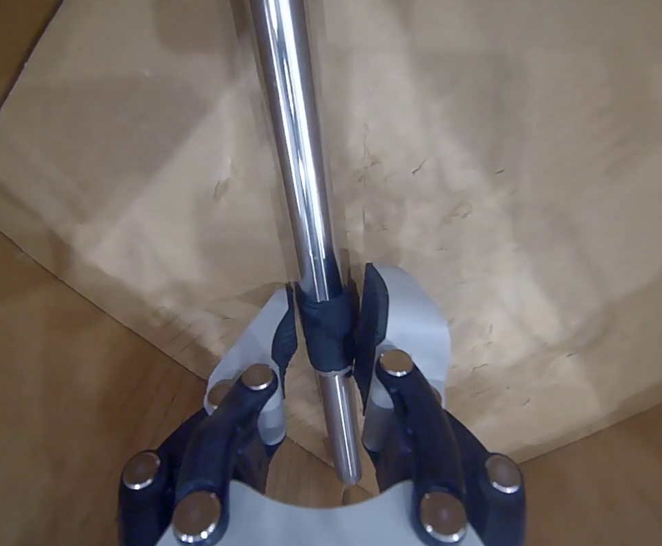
Q: Which sits closer to the camera, the bare box floor seen at column 524, row 187 or the shiny metal rod seen at column 290, row 118, in this frame? Reply in plain English.
A: The shiny metal rod, it seems.
Q: Could you estimate how much farther the point at column 223, row 193 is from the camera than the point at column 438, row 413? Reply in plain English.
A: by 40 millimeters
Q: What's the camera's distance to the point at column 603, row 1? Reply in plain English.
A: Around 81 millimeters.
Q: depth check: the point at column 409, row 196 vs the point at column 480, row 412, which is farther
Reply in plain English.
A: the point at column 480, row 412
Q: camera to the point at column 61, row 51 distance pls
Reply in plain English.
A: The depth is 92 millimeters.
Q: Please compute the straight-line distance between the bare box floor seen at column 524, row 187 and the shiny metal rod seen at column 290, row 118. Reply in plain English.
A: Best guess: 82 millimeters.
Q: Please give distance of the point at column 61, row 51 from the point at column 223, row 193. Reply in plain English.
A: Best guess: 61 millimeters.
Q: Tell me the distance from the viewpoint to the point at column 365, row 224. Reply in plain English.
A: About 118 millimeters from the camera.
